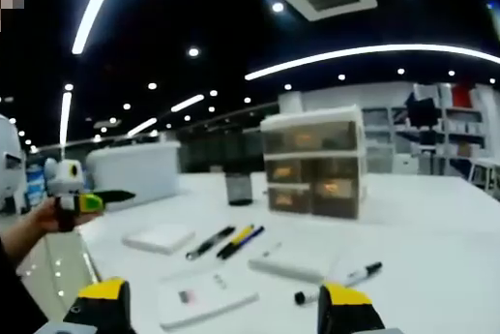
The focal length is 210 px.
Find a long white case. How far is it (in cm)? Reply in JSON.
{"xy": [286, 266], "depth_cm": 24.3}
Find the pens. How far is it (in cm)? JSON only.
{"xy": [234, 240], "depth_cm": 36.4}
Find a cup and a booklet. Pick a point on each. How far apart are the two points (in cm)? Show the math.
Cup: pixel (239, 189), depth ≈ 60.7 cm
Booklet: pixel (207, 298), depth ≈ 20.3 cm
Gap across the image ≈ 13.4 cm
Depth gap = 60.7 − 20.3 = 40.4 cm
Distance = √(gap across the image² + depth gap²) = √(13.4² + 40.4²) = 42.6 cm
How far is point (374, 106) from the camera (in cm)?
372.6
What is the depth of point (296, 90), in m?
4.998
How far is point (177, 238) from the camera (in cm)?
37.3
